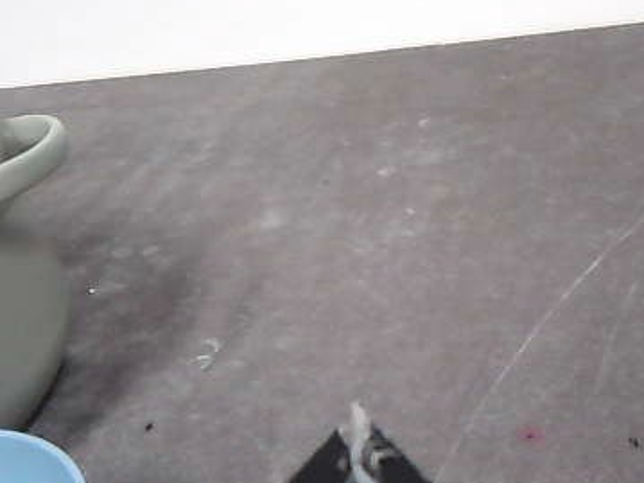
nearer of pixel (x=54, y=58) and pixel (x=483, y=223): Pixel (x=483, y=223).
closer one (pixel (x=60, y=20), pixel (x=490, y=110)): Pixel (x=490, y=110).
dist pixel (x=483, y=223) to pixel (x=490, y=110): 17.4 cm.
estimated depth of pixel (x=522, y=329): 35.9 cm.
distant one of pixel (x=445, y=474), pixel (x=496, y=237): Pixel (x=496, y=237).
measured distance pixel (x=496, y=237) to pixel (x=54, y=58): 57.3 cm.
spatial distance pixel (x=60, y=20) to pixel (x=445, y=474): 67.7 cm.
